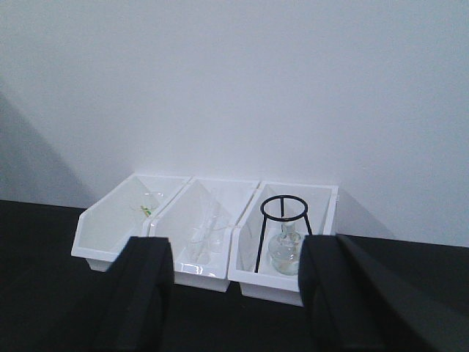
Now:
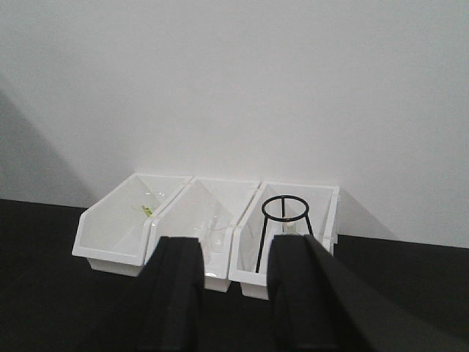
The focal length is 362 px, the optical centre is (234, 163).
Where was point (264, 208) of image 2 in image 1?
[263, 208]
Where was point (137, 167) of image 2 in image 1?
[136, 167]
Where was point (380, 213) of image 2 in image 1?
[379, 212]
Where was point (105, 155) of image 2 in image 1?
[104, 155]
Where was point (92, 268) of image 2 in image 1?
[91, 268]
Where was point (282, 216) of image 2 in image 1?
[281, 216]
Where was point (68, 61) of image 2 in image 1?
[66, 62]
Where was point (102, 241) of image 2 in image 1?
[101, 242]
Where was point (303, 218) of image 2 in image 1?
[302, 218]
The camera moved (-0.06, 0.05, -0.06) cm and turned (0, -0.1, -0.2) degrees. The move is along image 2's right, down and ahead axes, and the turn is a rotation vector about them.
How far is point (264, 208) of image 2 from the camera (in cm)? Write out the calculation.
Same point in image 1: (263, 208)
Lens distortion: small
With the camera's turn undone = (263, 208) rotated by (0, 0.1, 0.2) degrees = (263, 208)
Disparity in x = 263 - 264 = -1 px, too small to triangulate
Depth ≈ 63.1 cm
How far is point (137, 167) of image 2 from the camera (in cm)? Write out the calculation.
Same point in image 1: (136, 167)
Lens distortion: small
With the camera's turn undone = (136, 167) rotated by (0, 0.1, 0.2) degrees = (137, 167)
Disparity in x = 137 - 137 = 0 px, too small to triangulate
Depth ≈ 85.7 cm
